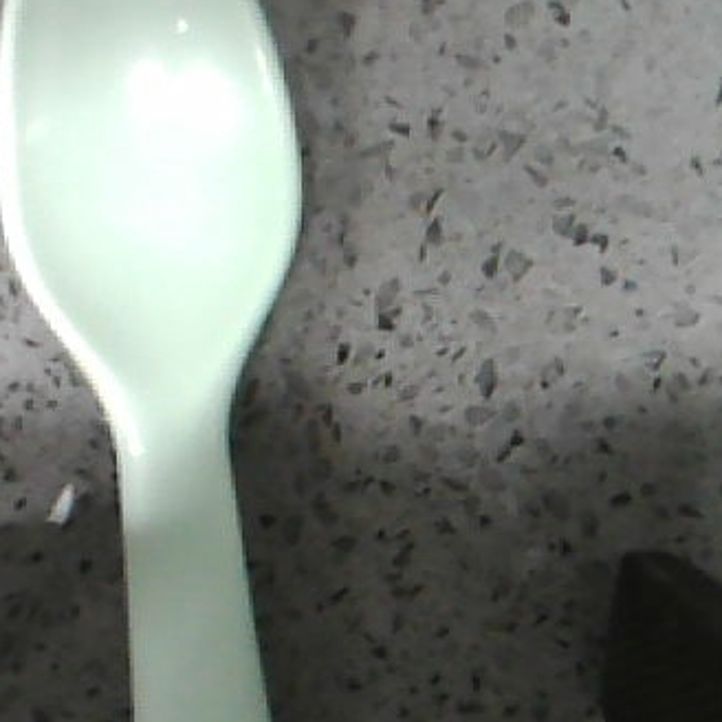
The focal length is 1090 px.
Relative to the camera, the spoon sits at a depth of 115 millimetres.
To center the spoon on the tool axis, the gripper moves 13 millimetres to the left and 53 millimetres up.
